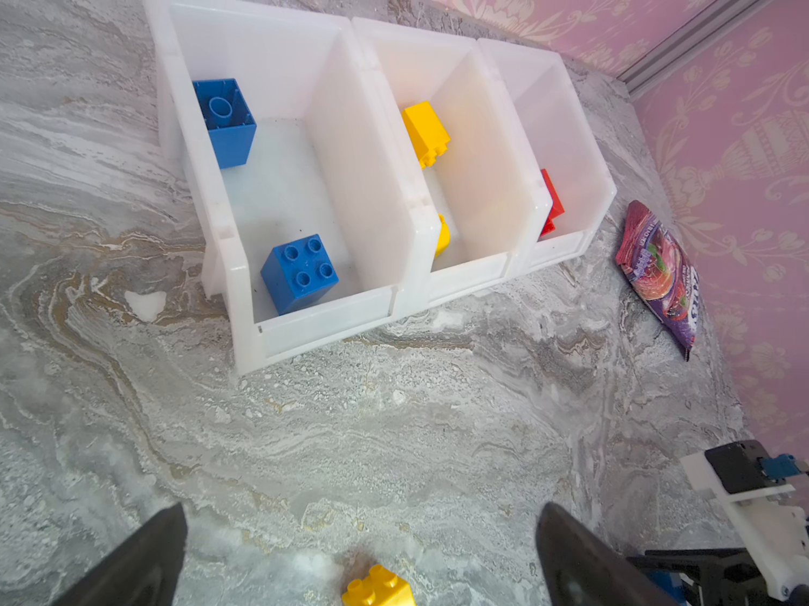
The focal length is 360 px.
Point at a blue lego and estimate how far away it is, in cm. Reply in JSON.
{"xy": [298, 272], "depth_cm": 21.3}
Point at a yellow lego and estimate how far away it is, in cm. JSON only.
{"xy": [431, 140], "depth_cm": 30.8}
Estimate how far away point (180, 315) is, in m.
0.22
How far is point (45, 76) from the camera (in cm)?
21.9
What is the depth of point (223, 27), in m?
0.20
